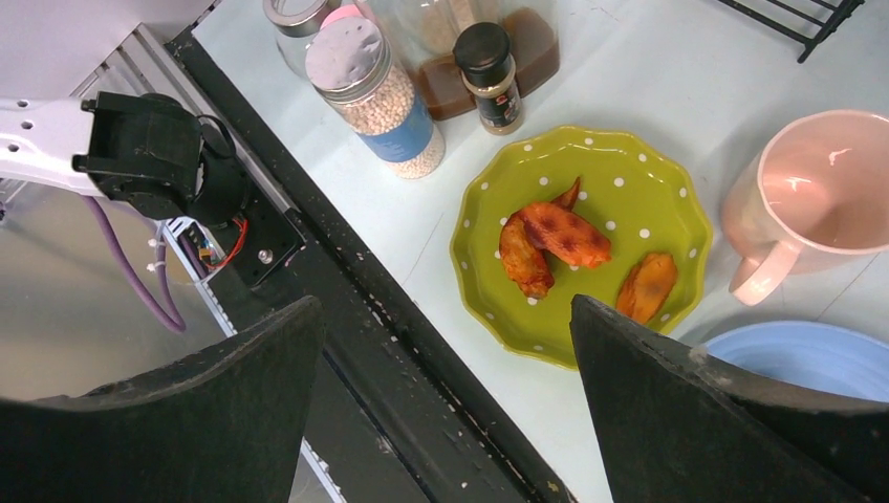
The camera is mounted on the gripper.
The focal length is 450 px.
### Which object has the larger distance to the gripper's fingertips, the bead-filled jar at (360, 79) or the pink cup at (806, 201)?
the pink cup

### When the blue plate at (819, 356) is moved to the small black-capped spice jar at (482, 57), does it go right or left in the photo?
left

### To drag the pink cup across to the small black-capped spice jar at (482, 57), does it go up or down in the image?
up

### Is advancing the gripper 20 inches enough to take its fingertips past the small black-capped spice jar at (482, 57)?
yes

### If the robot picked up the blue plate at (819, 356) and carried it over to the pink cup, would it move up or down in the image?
up

